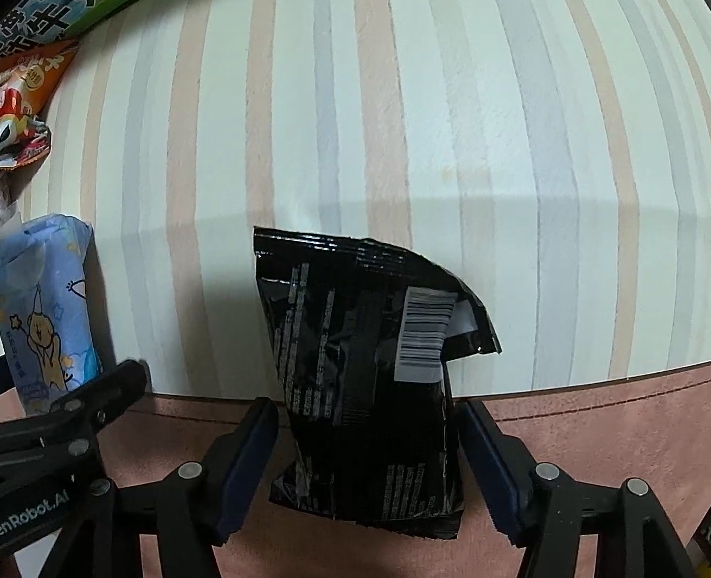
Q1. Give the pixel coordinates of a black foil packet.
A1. x=364, y=382

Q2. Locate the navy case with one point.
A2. I can't answer that: there isn't a navy case in the photo.

